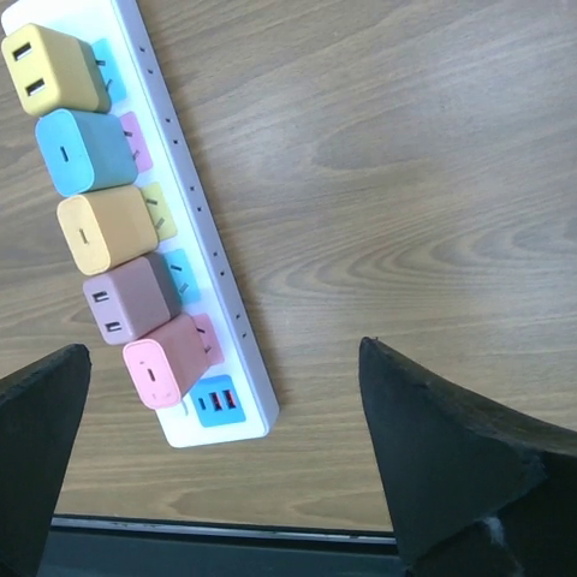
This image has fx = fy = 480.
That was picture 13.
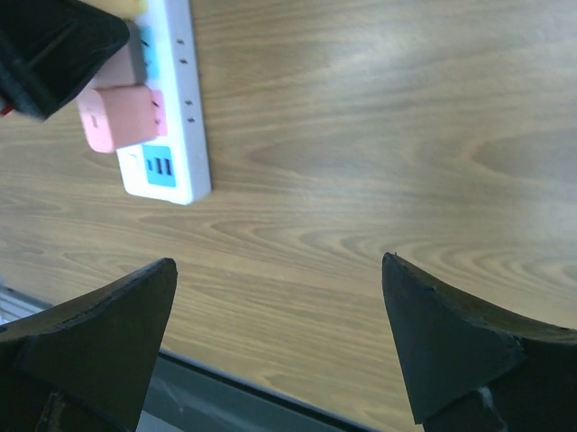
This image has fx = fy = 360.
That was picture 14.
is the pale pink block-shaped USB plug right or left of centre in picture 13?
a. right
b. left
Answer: b
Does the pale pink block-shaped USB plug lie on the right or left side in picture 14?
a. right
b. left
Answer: b
